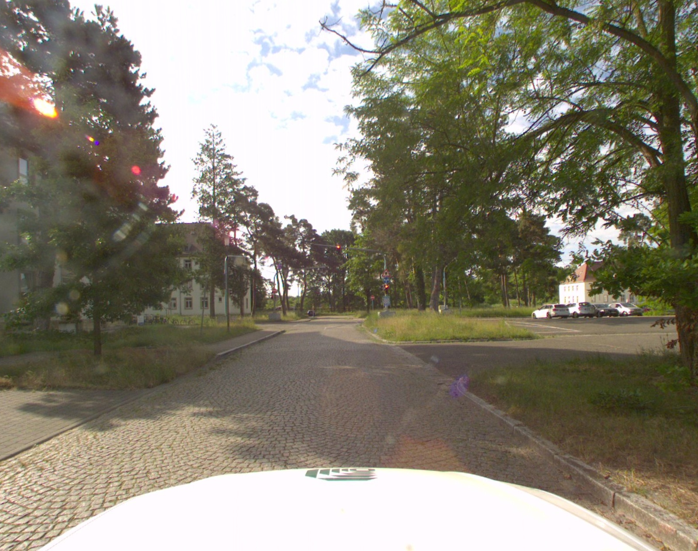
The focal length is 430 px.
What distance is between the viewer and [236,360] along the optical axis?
13.0 metres

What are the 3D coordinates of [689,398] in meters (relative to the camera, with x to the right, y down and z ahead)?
(4.60, 1.66, 5.84)

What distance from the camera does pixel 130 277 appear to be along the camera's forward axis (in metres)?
11.2

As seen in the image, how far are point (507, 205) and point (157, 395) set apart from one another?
24.3 feet

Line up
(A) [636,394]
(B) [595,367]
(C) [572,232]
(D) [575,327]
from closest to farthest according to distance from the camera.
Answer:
(A) [636,394], (B) [595,367], (C) [572,232], (D) [575,327]

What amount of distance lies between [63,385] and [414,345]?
1178cm

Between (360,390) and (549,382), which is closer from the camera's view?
(549,382)

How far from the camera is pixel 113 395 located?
817cm

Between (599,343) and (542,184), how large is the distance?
43.2ft

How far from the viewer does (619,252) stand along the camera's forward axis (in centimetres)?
514

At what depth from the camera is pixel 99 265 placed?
1093 centimetres

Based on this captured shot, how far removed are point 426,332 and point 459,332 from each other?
4.83 feet

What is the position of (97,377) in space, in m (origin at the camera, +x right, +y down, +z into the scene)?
(-5.66, 2.29, 9.30)

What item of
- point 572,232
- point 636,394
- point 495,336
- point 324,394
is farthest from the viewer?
point 495,336

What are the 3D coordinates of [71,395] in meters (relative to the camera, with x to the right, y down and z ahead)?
(-5.50, 2.35, 8.13)

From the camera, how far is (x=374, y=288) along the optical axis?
2712 inches

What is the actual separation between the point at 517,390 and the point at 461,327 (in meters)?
14.0

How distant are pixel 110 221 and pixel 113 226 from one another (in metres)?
0.15

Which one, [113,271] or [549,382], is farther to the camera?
[113,271]

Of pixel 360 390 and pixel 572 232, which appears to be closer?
pixel 360 390

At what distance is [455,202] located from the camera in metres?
7.99

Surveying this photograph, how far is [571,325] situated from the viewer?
25.5 meters

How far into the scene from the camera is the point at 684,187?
695 centimetres
